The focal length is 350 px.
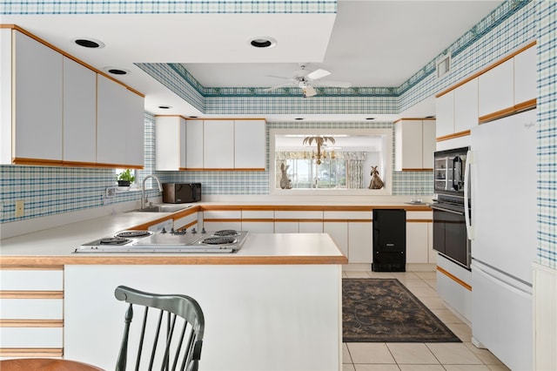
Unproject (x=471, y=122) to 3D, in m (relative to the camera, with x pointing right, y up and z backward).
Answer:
(1.58, 0.52, -2.84)

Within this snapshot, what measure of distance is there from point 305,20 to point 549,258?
1.76 m

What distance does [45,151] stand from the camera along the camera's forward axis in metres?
2.10

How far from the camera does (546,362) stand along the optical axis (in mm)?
1759

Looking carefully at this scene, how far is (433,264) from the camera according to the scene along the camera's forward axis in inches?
186

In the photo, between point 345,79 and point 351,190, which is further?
point 351,190

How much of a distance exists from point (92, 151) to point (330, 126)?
361cm

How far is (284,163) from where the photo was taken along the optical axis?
558 cm

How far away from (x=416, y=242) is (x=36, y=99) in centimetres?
445

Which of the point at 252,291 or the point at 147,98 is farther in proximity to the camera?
the point at 147,98

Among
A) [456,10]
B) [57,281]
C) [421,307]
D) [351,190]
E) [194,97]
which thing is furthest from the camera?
[351,190]

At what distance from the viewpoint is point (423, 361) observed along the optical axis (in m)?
2.42

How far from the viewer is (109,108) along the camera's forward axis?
2828 mm

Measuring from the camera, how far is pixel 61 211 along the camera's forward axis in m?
2.74

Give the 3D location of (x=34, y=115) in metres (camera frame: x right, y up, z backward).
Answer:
(-1.41, 0.41, -2.00)

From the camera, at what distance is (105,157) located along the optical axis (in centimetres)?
280

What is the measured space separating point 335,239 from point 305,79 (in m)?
2.28

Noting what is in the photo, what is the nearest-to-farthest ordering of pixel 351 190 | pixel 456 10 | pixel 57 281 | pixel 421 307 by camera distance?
pixel 57 281 < pixel 456 10 < pixel 421 307 < pixel 351 190

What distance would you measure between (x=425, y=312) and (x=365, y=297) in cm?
61

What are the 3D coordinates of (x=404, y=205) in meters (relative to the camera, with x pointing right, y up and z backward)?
(1.72, -0.28, -4.72)

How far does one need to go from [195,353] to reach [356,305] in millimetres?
2868

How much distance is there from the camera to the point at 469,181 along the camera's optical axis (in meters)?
2.72

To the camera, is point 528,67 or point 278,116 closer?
point 528,67
